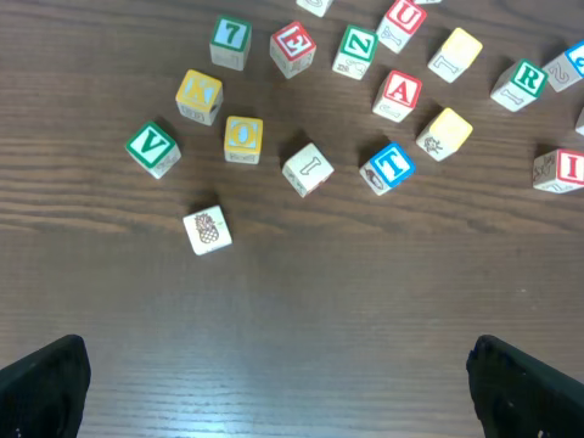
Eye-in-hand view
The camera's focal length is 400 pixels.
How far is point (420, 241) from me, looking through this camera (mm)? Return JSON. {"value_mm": 361}
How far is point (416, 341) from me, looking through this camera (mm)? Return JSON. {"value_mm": 347}
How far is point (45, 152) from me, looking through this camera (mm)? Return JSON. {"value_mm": 329}
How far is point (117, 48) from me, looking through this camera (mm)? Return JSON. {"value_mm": 353}
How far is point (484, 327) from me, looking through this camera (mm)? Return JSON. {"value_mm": 357}
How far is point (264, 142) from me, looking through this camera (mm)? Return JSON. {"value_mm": 356}
